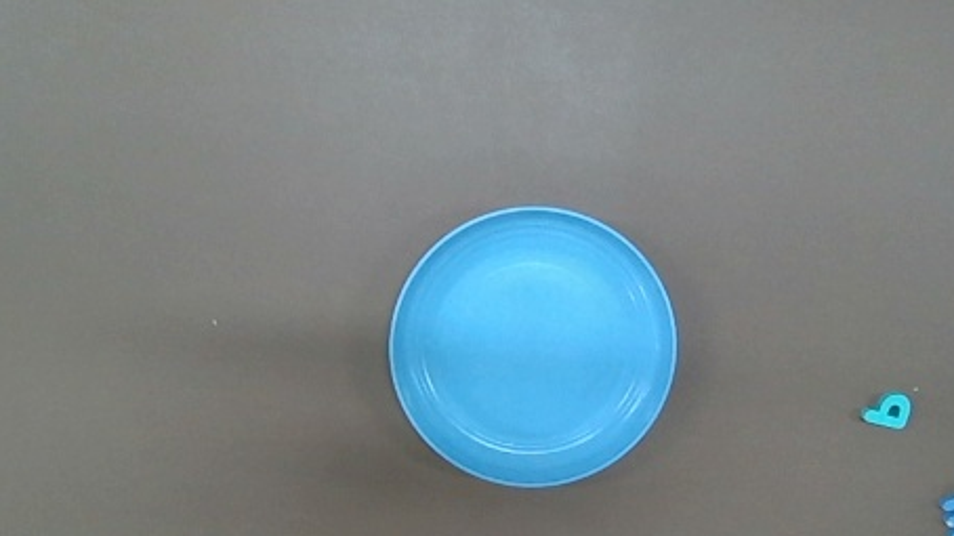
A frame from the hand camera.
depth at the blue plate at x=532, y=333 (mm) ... 574
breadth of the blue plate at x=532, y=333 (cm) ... 20
